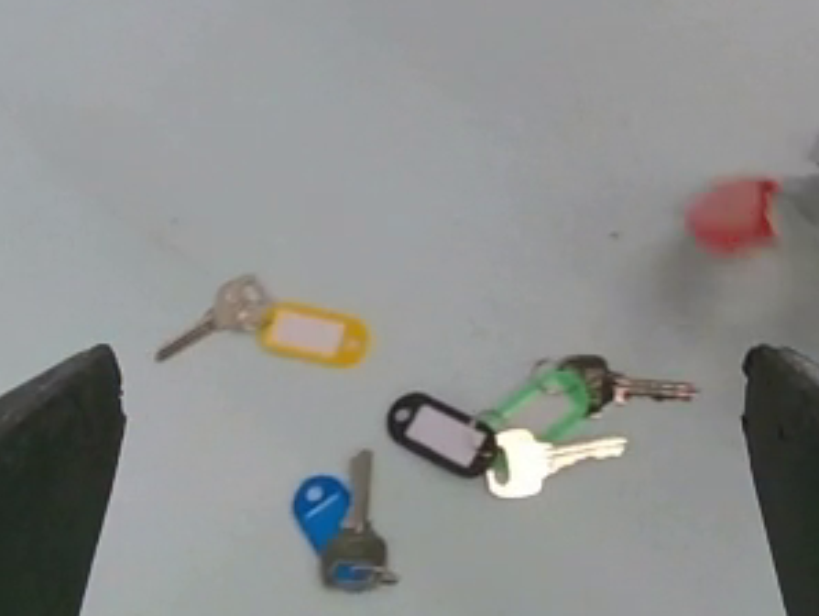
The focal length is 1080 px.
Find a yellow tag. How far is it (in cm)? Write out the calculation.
Location: (311, 334)
Opposite edges: (268, 323), (367, 348)
Size in pixels = sqrt((367 - 268)^2 + (348 - 323)^2) = 102 px
Real size ≈ 4.4 cm
Depth = focal length * real size / size in pixels = 1080 * 4.4 / 102 = 46.6 cm
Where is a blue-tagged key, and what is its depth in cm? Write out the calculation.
Location: (317, 510)
Opposite edges: (305, 535), (334, 476)
Size in pixels = sqrt((334 - 305)^2 + (535 - 476)^2) = 66 px
Real size ≈ 2.4 cm
Depth = focal length * real size / size in pixels = 1080 * 2.4 / 66 = 39.3 cm
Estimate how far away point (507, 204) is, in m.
0.465
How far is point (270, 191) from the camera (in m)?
0.488
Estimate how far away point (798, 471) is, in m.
0.130
